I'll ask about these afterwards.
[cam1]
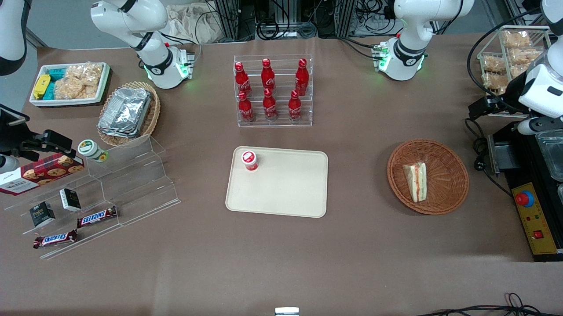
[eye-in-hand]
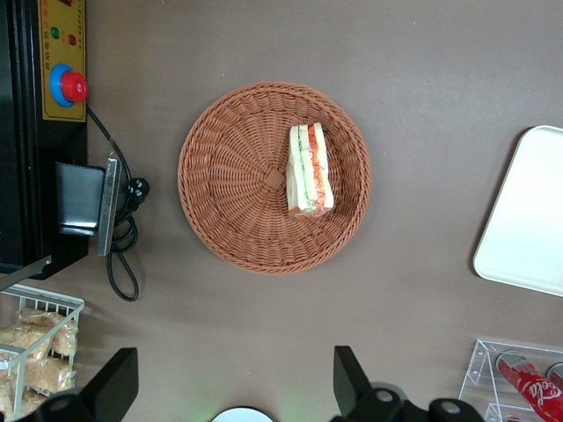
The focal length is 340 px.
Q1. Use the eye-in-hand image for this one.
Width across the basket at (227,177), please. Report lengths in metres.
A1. 0.292

